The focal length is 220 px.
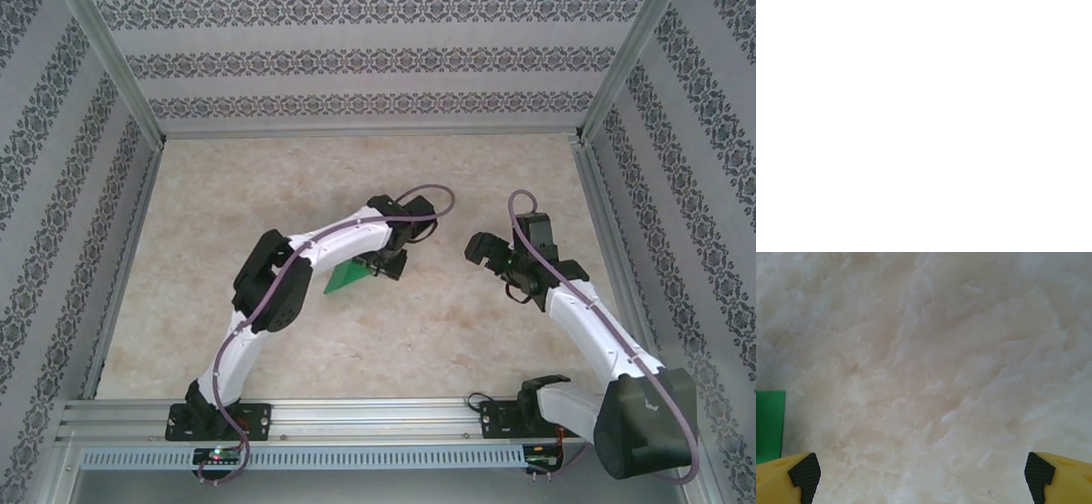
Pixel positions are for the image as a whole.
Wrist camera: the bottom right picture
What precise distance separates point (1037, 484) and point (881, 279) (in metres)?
0.233

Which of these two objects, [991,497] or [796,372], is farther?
[796,372]

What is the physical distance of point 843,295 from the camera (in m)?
0.256

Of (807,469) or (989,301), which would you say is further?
(989,301)

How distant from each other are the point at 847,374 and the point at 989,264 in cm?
18.1

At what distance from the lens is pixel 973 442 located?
0.183 metres

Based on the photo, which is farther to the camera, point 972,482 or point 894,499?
point 894,499

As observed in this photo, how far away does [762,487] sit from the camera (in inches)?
2.51

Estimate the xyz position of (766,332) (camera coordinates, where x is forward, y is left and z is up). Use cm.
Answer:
(30.3, 22.3, 6.5)

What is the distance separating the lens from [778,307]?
0.981ft

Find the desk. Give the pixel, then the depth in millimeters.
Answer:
(938,357), 203 millimeters

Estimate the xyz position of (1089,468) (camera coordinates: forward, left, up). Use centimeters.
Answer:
(7.4, -5.7, -3.1)

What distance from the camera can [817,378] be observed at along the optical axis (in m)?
0.257

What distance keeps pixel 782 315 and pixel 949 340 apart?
0.798 feet

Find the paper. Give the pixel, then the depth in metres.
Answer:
(764, 423), 0.284 metres

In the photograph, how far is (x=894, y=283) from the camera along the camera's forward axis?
0.758ft

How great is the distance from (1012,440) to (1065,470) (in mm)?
104

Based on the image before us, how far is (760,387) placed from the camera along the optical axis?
29.6 centimetres

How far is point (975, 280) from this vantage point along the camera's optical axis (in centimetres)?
19.8
